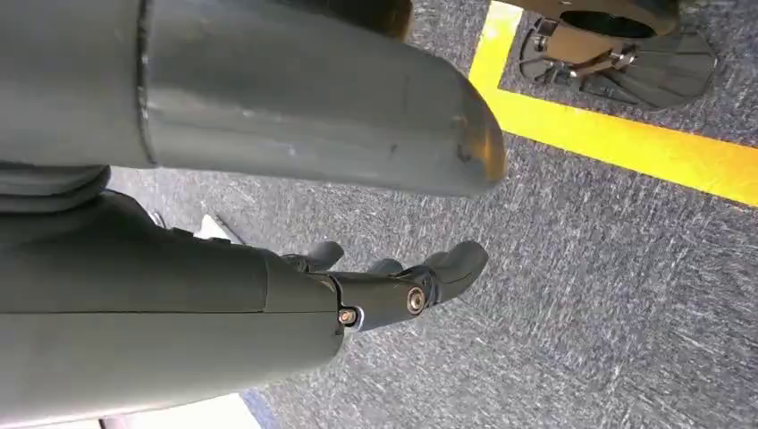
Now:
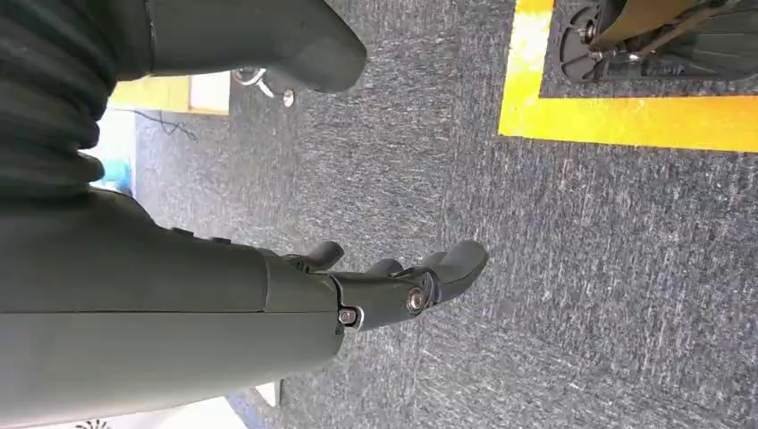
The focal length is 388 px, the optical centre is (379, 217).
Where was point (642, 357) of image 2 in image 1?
[533, 325]
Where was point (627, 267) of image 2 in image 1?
[537, 251]
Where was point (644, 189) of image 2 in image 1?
[564, 188]
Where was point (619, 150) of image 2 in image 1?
[552, 151]
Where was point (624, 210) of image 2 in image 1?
[545, 203]
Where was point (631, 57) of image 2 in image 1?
[571, 74]
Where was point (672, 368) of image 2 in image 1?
[552, 336]
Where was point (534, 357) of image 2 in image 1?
[453, 312]
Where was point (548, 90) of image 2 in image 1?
[506, 83]
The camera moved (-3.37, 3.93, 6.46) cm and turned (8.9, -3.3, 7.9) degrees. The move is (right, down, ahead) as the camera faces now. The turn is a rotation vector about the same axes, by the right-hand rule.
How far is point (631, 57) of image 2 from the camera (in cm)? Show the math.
Same point in image 1: (571, 74)
Lens distortion: small
With the camera's turn undone = (571, 74) rotated by (-8.9, 3.3, -7.9) degrees = (572, 111)
Parallax in x = 572 − 631 = -59 px
Pixels from centre = 572 − 379 = 193 px
Depth = (focal length × move right − pixels from centre × move ahead) ÷ parallax = (388 × (-3.37) − 193 × 6.46) ÷ (-59) = (-1307.56 − 1246.78) ÷ (-59) = -2554.34 ÷ (-59) = 43.3 cm
